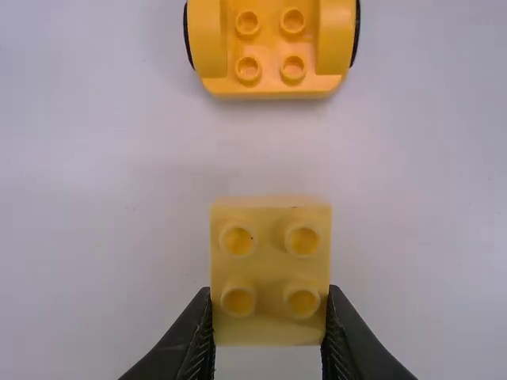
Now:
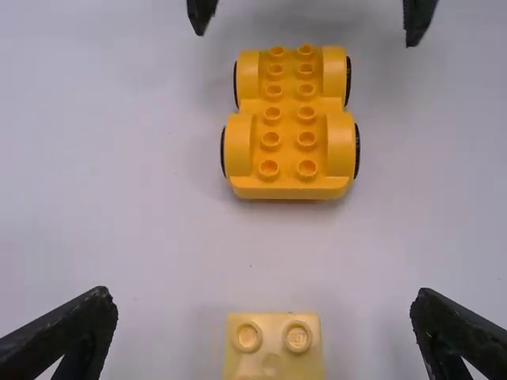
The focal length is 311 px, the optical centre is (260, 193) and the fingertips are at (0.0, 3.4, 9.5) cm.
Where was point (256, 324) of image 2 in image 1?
[251, 219]
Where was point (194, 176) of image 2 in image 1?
[159, 65]
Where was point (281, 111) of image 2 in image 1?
out of view
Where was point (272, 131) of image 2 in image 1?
[249, 9]
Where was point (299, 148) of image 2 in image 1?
[283, 35]
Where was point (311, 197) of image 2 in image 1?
[299, 97]
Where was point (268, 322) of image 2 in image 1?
[266, 216]
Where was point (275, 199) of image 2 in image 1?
[256, 99]
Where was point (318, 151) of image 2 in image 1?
[308, 39]
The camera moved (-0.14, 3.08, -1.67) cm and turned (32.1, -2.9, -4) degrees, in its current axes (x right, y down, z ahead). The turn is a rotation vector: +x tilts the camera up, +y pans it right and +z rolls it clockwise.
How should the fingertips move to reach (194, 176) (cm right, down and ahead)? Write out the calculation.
In image 1: (159, 65)
Lens distortion: small
Without the rotation = (159, 65) rotated by (-32.1, 2.9, 4) degrees = (185, 241)
Parallax in y = 241 - 176 = 65 px
Pixels from centre = 241 - 193 = 48 px
Depth = (focal length · move down - pixels from centre · move ahead) / parallax = (311 · 3.08 - 48 · (-1.67)) / 65 = (957.88 - (-80.16)) / 65 = 1038.04 / 65 = 16.0 cm
Right of the camera = (x - centre x) · depth / focal length = (194 - 260) · 16.0 / 311 = -3.4 cm
Down from the camera = (y - centre y) · depth / focal length = (176 - 193) · 16.0 / 311 = -0.9 cm
From the fingertips = (right, down, depth) - fingertips = (-3.4, -0.9, 16.0) - (0.0, 3.4, 9.5) = (-3.4, -4.3, 6.5) cm
Between the fingers? no
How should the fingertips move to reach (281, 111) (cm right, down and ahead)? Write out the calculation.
In image 1: out of view, so can't triangulate
Estimated depth ≈ 14.7 cm
Right of the camera = (x - centre x) · depth / focal length = (281 - 260) · 14.7 / 311 = 1.0 cm
Down from the camera = (y - centre y) · depth / focal length = (111 - 193) · 14.7 / 311 = -3.9 cm
From the fingertips = (right, down, depth) - fingertips = (1.0, -3.9, 14.7) - (0.0, 3.4, 9.5) = (1.0, -7.3, 5.2) cm
Between the fingers? no
